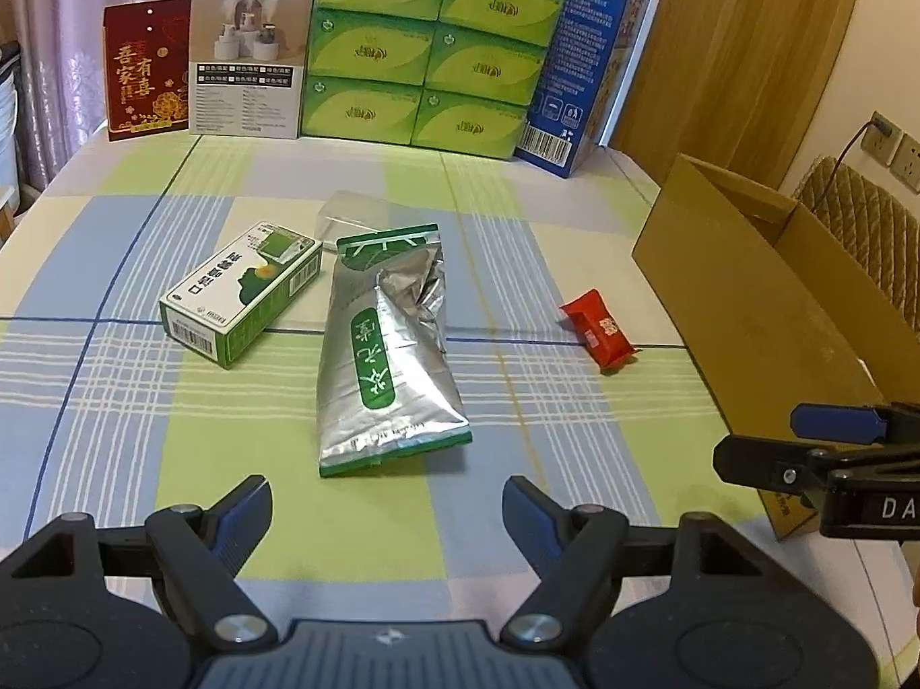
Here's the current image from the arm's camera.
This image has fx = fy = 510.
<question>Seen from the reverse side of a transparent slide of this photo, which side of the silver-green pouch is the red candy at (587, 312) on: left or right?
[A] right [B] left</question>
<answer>B</answer>
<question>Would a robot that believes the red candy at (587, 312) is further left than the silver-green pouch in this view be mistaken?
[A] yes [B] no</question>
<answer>A</answer>
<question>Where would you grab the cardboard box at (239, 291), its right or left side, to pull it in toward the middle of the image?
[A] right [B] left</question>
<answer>A</answer>
